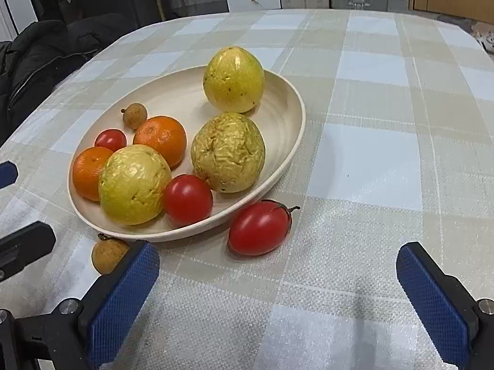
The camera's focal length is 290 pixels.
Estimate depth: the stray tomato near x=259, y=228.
Roughly 6.5 inches from the viewpoint.

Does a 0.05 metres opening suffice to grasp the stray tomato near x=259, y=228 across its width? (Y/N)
Y.

